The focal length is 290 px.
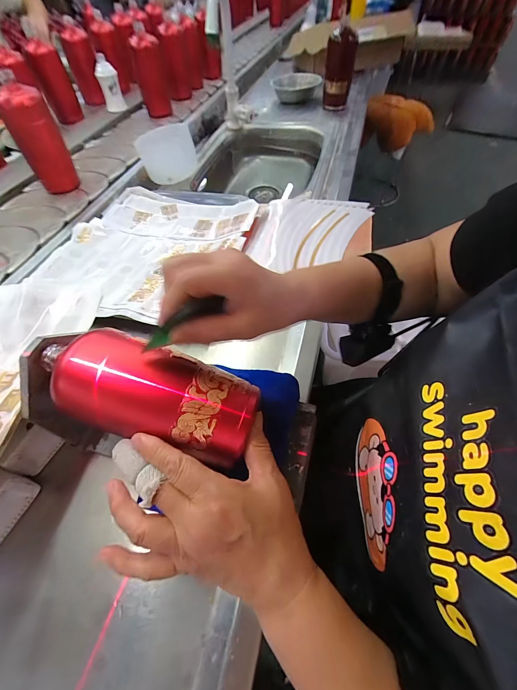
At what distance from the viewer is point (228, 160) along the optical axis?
0.922 metres

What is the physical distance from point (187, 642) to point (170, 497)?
5.27 inches

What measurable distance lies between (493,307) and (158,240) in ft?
1.716

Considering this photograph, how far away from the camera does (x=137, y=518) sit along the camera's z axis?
20.3cm

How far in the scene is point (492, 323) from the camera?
201mm

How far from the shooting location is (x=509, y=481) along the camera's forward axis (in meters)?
0.151

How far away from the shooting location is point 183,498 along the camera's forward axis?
20.4cm

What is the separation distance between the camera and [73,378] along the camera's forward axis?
241mm

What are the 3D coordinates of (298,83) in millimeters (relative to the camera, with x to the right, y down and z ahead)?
(139, -908, 1015)

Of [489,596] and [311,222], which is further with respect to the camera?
[311,222]

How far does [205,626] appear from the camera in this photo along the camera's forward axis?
0.782ft

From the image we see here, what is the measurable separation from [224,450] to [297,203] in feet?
1.706

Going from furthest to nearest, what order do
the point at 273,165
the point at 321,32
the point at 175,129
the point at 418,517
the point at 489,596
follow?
the point at 321,32, the point at 273,165, the point at 175,129, the point at 418,517, the point at 489,596

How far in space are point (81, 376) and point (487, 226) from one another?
0.393m

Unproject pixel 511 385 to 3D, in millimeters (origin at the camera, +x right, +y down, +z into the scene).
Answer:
(149, 24, 172)

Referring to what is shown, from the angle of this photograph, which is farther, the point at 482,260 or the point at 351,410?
the point at 351,410

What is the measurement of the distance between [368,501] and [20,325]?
43.8 cm

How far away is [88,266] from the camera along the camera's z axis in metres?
0.505

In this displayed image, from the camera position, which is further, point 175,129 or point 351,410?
point 175,129

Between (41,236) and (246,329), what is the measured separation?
0.538 metres

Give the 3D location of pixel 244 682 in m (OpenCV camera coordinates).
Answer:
(-0.011, 0.245, 0.212)

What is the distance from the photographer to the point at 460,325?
0.222 metres

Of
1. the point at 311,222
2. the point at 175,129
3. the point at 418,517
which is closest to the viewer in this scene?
the point at 418,517
